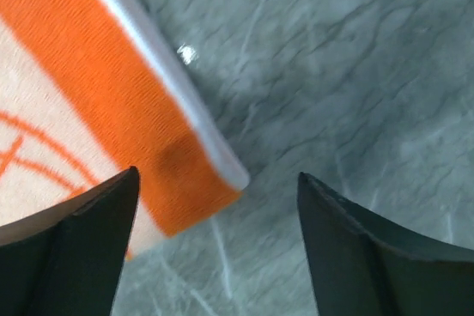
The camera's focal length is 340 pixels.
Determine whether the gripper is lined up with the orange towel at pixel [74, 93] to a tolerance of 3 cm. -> No.
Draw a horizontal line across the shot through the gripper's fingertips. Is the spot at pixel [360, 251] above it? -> No.
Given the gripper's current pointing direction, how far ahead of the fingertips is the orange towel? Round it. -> Approx. 4 cm.
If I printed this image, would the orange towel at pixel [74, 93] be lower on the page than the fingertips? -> No.
